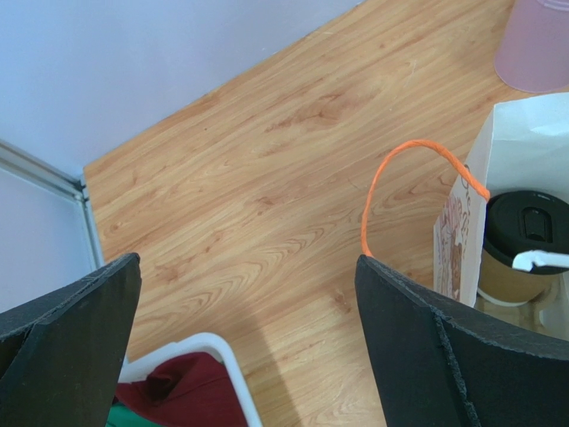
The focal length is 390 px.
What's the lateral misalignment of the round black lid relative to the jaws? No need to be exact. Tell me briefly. 26 centimeters right.
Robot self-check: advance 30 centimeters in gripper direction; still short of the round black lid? No.
